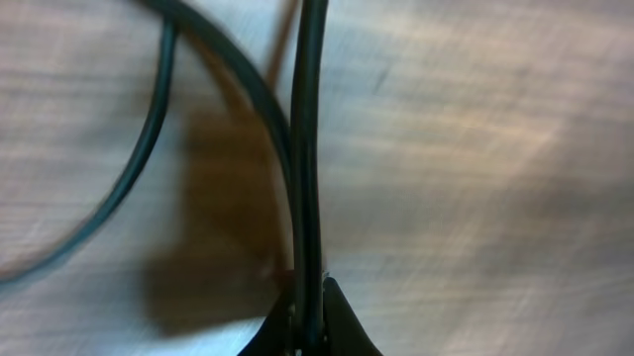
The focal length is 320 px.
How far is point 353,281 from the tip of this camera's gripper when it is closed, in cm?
1.4

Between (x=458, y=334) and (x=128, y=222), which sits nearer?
(x=128, y=222)

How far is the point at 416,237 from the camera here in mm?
104

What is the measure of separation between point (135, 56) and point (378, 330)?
10.8cm

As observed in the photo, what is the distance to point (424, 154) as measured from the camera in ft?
0.326

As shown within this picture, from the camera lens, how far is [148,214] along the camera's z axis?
8.4 cm

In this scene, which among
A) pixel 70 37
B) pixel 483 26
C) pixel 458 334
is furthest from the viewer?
pixel 458 334

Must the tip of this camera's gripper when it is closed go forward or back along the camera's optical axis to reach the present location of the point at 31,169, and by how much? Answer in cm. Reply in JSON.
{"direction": "back", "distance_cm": 1.9}

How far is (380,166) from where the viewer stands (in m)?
0.097

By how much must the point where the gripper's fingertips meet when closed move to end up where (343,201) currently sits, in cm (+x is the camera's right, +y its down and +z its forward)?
(0.8, -2.7, 0.1)

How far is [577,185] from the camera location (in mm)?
116

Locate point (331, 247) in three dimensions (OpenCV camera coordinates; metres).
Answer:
(0.004, 0.021, 0.098)

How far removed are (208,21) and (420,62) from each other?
0.059m

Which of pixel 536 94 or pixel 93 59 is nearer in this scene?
pixel 93 59

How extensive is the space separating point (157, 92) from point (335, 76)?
4.6 centimetres

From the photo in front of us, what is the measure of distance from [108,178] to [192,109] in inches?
1.07

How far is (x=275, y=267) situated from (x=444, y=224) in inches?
2.22

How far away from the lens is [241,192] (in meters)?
0.088

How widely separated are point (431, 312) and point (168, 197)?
9.3 cm

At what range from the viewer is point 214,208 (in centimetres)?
8.8

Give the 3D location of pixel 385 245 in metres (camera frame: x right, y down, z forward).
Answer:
(0.022, 0.021, 0.102)

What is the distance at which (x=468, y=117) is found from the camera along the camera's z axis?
0.101 metres

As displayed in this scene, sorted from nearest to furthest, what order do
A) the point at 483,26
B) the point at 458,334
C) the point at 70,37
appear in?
the point at 70,37 → the point at 483,26 → the point at 458,334

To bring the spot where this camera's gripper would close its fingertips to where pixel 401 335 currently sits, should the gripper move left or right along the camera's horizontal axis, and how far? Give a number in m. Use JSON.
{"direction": "right", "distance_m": 0.030}

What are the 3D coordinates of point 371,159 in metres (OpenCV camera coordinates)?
(0.016, -0.006, 0.096)

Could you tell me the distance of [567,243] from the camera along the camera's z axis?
0.120 metres

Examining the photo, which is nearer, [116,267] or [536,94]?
[116,267]
